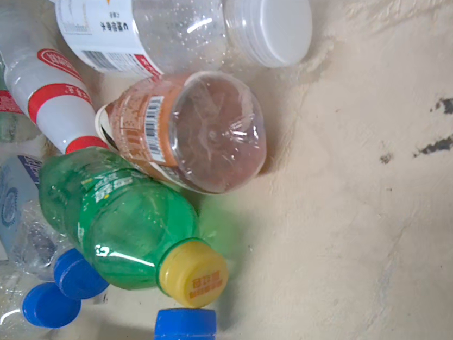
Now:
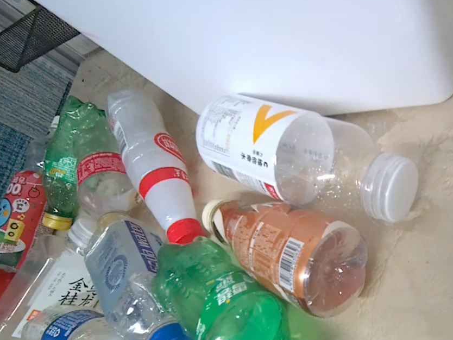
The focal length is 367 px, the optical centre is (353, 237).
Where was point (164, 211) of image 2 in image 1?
[59, 134]
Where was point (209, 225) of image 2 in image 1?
[101, 133]
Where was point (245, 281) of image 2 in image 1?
[132, 176]
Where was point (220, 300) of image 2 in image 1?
[98, 197]
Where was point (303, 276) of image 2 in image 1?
[170, 136]
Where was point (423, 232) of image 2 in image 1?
[330, 77]
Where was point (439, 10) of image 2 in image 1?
out of view
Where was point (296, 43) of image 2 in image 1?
out of view
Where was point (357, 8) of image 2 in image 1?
out of view
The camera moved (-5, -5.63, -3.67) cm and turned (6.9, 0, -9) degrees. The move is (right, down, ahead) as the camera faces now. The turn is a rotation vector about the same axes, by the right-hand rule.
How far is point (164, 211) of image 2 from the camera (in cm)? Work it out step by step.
Match in image 1: (59, 134)
Lens distortion: small, but non-square pixels can throw off triangulation
Depth by eye ≈ 34.9 cm
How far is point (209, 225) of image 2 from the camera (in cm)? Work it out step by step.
Match in image 1: (101, 133)
Lens distortion: small, but non-square pixels can throw off triangulation
Depth by eye ≈ 31.5 cm
